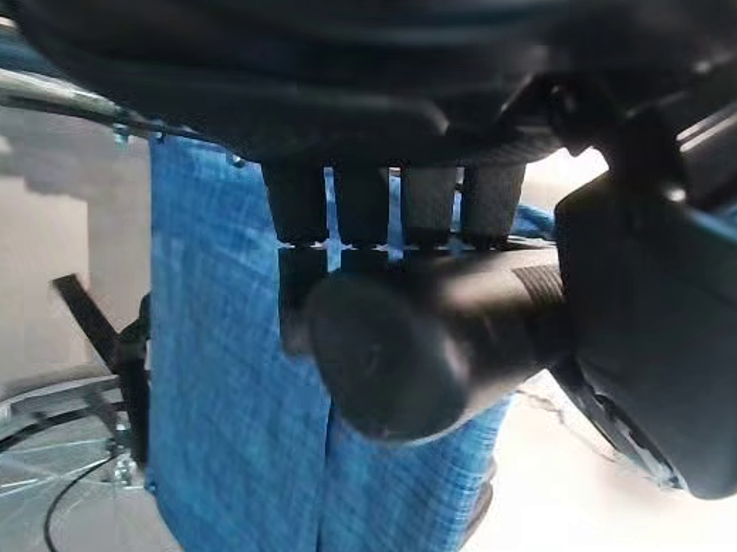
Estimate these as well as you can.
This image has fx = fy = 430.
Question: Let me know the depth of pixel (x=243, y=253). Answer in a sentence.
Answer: Measured from the camera, pixel (x=243, y=253) is 33.7 centimetres away.

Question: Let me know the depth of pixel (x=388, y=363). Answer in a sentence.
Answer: Measured from the camera, pixel (x=388, y=363) is 8.9 centimetres away.

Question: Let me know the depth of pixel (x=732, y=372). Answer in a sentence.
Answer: Measured from the camera, pixel (x=732, y=372) is 5.6 centimetres away.

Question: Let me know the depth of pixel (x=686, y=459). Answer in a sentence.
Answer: Measured from the camera, pixel (x=686, y=459) is 6.8 centimetres away.

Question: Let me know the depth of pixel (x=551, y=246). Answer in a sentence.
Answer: Measured from the camera, pixel (x=551, y=246) is 11.7 centimetres away.

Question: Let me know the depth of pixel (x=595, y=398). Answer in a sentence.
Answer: Measured from the camera, pixel (x=595, y=398) is 8.6 centimetres away.

